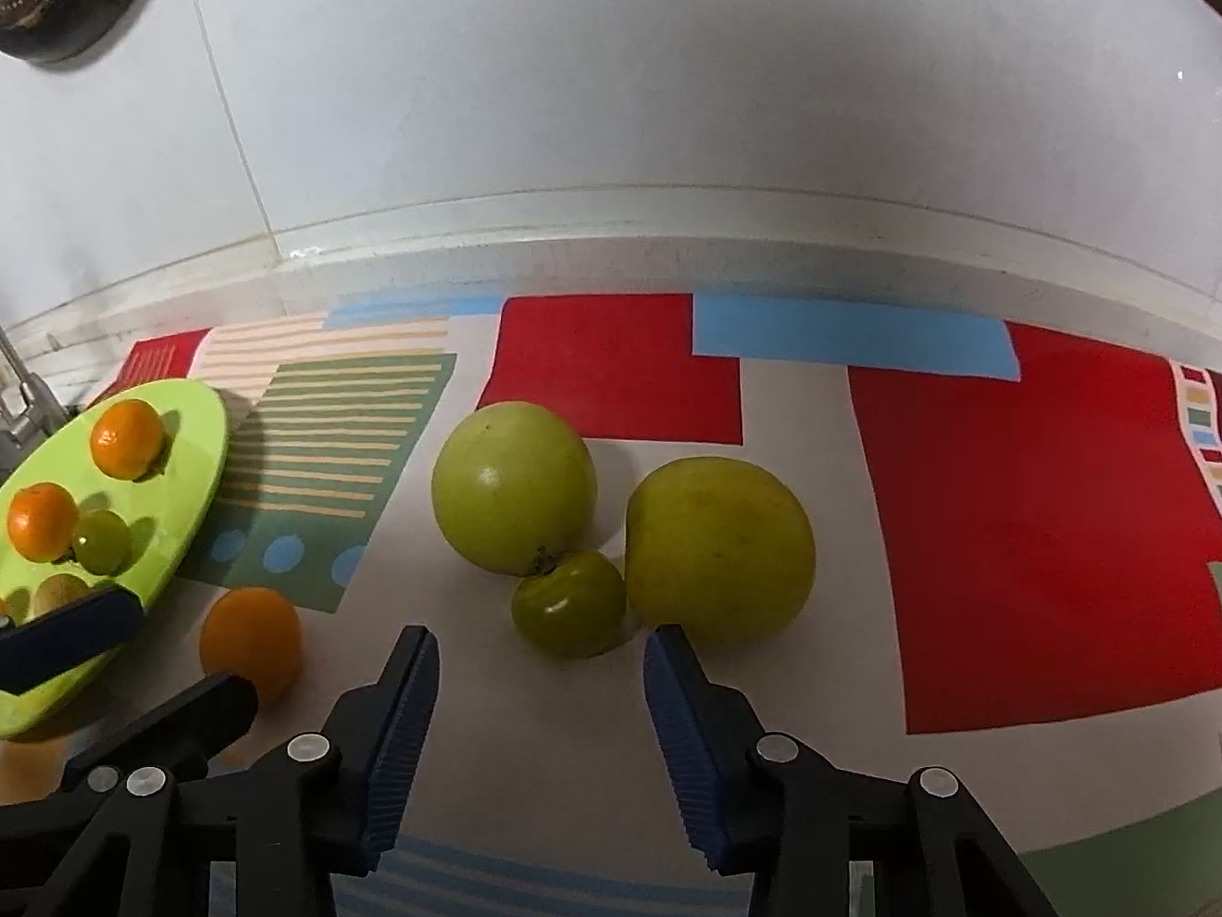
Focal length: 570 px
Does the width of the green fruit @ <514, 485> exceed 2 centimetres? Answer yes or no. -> Yes
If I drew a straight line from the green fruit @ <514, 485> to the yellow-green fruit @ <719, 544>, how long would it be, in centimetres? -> Looks like 5.6 centimetres.
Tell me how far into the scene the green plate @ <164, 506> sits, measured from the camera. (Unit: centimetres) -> Somewhere near 21.2 centimetres.
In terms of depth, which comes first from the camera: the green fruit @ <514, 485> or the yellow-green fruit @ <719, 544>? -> The yellow-green fruit, I think.
